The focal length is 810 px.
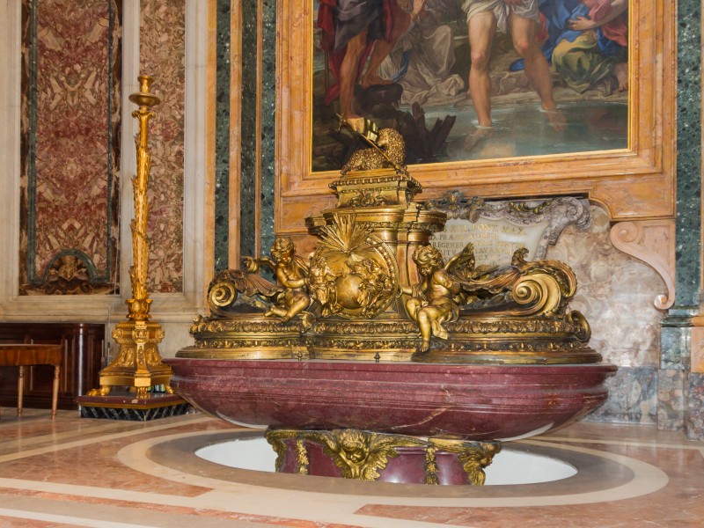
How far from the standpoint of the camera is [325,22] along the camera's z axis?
28.5 ft

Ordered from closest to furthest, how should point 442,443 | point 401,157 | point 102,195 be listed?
point 442,443 < point 401,157 < point 102,195

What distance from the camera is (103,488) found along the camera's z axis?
3984mm

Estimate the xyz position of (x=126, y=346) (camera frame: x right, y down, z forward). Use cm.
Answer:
(-220, 80, 784)

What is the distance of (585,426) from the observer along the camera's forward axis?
7.13m

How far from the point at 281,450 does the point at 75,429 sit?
2.35 m

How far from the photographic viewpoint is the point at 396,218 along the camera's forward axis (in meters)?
5.13

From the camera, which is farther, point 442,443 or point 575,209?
point 575,209

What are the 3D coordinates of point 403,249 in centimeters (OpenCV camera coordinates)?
(33, -9, 513)

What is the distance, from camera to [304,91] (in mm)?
8706

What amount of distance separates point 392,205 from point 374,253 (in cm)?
35

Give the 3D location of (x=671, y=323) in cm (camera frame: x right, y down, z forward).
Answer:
(276, 51, 704)

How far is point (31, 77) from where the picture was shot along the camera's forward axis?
386 inches

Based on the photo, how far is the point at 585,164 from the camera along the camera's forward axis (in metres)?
7.51

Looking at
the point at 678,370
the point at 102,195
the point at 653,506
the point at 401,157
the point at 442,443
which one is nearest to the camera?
the point at 653,506

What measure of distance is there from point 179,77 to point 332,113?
1.92 metres

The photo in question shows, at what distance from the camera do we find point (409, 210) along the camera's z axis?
5.14 meters

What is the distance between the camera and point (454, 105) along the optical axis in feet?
26.3

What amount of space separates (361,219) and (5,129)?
21.0 ft

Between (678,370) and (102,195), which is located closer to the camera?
(678,370)

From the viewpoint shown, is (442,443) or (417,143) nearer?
(442,443)

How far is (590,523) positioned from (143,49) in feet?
25.4

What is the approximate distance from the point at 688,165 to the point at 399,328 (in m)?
3.76
